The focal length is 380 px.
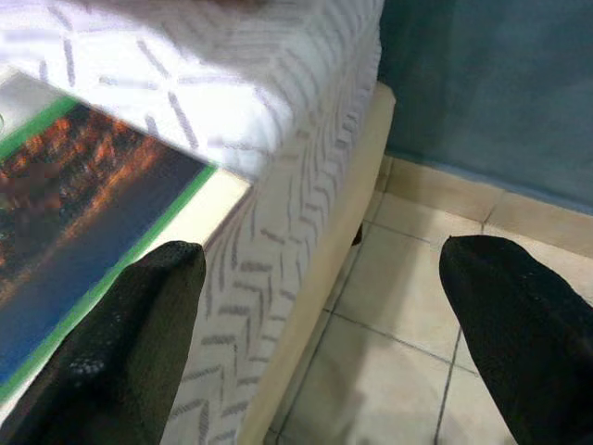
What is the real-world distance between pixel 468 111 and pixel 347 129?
13.19 inches

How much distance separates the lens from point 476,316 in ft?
0.272

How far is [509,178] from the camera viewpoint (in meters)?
0.612

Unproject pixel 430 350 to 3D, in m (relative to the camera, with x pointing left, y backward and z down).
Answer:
(-0.201, -0.573, 0.197)

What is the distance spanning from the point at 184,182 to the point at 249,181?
1.15 inches

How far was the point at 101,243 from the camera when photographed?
0.428 ft

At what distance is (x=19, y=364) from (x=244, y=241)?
0.094 meters

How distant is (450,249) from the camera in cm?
9.6

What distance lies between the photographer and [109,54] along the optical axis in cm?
17.9

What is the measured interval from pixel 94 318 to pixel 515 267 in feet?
0.262

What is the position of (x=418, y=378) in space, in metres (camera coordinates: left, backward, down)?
(-0.175, -0.550, 0.230)

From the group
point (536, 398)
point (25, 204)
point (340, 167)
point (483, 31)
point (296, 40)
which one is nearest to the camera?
point (536, 398)

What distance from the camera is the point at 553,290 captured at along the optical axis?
6.7 centimetres

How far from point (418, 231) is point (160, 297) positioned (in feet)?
2.197

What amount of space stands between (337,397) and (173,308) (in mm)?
522

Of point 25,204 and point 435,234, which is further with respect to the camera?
point 435,234

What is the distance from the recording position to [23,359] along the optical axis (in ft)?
0.367

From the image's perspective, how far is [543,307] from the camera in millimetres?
64

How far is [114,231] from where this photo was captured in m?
0.133

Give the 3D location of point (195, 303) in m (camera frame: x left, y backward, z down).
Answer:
(0.027, -0.097, 0.021)

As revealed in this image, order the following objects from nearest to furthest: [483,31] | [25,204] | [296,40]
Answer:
1. [25,204]
2. [296,40]
3. [483,31]

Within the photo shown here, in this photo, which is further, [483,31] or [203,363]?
[483,31]

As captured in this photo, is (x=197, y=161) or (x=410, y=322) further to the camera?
(x=410, y=322)
